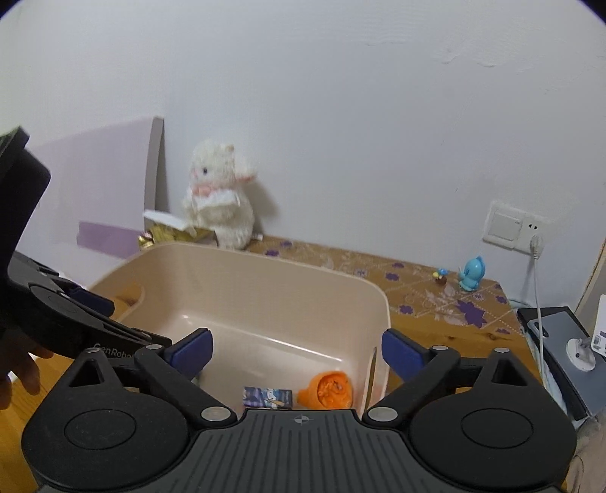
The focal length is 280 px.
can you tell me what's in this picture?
a robot gripper is in front of a beige plastic bin on a table, with a few small items and a fluffy white stuffed toy around it against a plain wall.
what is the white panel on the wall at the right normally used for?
plugging in electrical devices
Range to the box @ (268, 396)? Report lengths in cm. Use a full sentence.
The range from the camera to the box @ (268, 396) is 26.1 cm.
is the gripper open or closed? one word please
open
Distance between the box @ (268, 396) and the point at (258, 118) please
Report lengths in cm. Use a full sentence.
As the crow flies, the box @ (268, 396) to the point at (258, 118) is 53.1 cm.
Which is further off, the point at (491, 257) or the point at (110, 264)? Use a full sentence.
Seen from the camera, of the point at (491, 257) and the point at (110, 264) the further one is the point at (110, 264).
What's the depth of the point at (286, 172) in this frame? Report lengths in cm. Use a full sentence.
The distance between the lens and the point at (286, 172) is 58.3 cm.
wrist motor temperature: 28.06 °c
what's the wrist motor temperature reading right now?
28.06 °c
